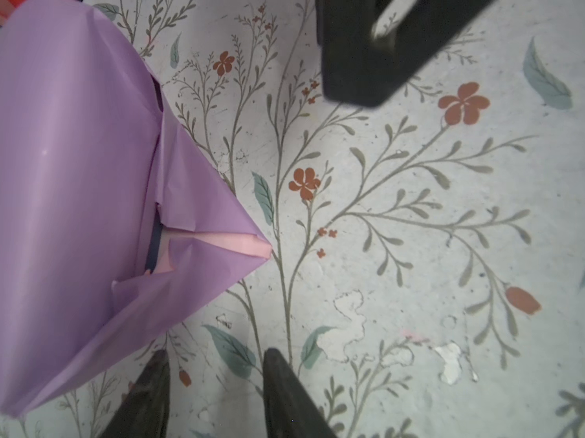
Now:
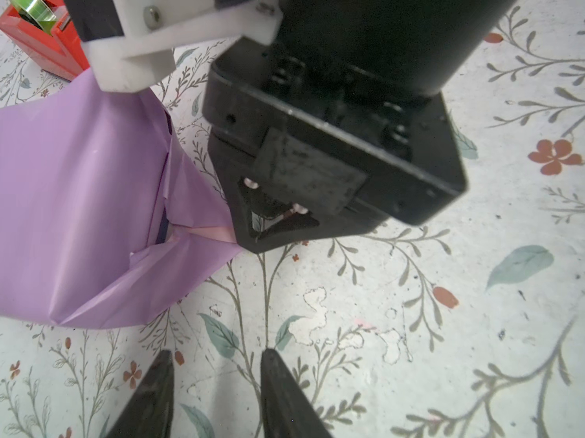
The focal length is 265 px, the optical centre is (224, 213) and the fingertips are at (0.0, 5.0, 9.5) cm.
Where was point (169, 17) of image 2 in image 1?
out of view
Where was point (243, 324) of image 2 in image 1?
[260, 337]
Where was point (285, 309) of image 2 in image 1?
[310, 318]
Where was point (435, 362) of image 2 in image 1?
[508, 381]
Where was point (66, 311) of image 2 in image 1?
[28, 391]
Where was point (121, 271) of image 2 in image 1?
[101, 315]
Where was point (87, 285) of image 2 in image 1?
[54, 345]
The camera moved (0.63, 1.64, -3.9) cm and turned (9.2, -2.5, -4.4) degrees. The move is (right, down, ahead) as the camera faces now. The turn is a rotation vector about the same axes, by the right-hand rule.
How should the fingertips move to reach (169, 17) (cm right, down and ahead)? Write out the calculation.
Match in image 1: out of view, so can't triangulate
Depth ≈ 7.8 cm
Right of the camera ≈ -1.6 cm
Down from the camera ≈ -5.4 cm
From the fingertips = (right, down, depth) - fingertips = (-1.6, -5.4, 7.8) - (0.0, 5.0, 9.5) = (-1.6, -10.4, -1.7) cm
Would the fingertips close on that exact spot? no
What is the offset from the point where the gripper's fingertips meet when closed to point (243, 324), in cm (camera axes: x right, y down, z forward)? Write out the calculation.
Match in image 1: (260, 337)
Lens distortion: small
With the camera's turn undone = (260, 337) rotated by (-9.2, 2.5, 4.4) degrees = (264, 398)
Disparity in y = 398 - 324 = 74 px
Pixels from centre = 398 - 213 = 185 px
Depth = (focal length * move down - pixels from centre * move ahead) / disparity = (265 * 1.64 - 185 * (-3.9)) / 74 = (434.6 - (-721.5)) / 74 = 1156.1 / 74 = 15.6 cm
Right of the camera ≈ 1.1 cm
Down from the camera ≈ 6.2 cm
From the fingertips = (right, down, depth) - fingertips = (1.1, 6.2, 15.6) - (0.0, 5.0, 9.5) = (1.1, 1.2, 6.1) cm
Would the fingertips close on that exact spot? no
